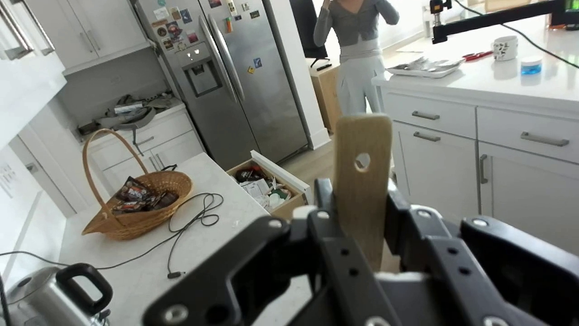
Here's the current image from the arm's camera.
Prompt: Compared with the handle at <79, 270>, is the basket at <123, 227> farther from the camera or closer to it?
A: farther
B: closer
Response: A

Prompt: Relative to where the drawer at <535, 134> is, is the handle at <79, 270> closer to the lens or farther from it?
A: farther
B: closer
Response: B

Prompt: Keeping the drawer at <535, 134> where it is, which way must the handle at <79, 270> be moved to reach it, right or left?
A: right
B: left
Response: A

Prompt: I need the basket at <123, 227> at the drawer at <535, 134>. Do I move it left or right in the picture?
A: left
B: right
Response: B

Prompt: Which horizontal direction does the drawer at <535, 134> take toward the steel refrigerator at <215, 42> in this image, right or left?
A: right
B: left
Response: B

